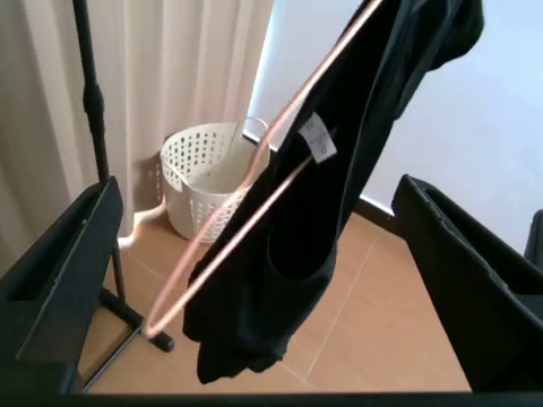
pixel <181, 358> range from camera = 111.0 cm
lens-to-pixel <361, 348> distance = 128.6 cm
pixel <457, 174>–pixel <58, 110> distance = 130.7 cm
